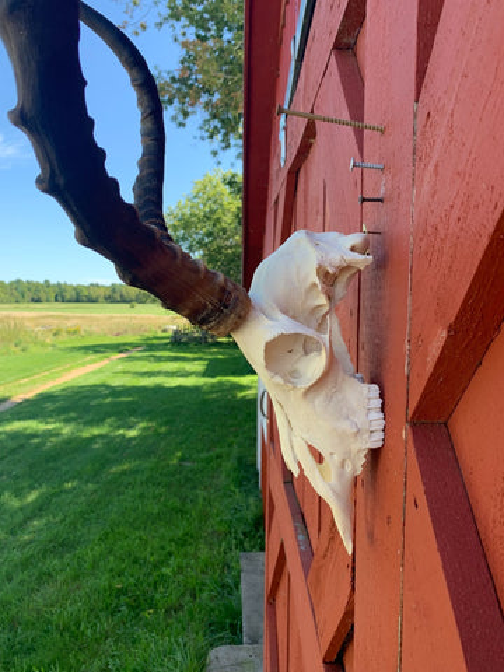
**Question:** Could you tell me how long the animal skull seen at column 314, row 363 is in the real world, in inches? Number only.
**Answer:** 9.9

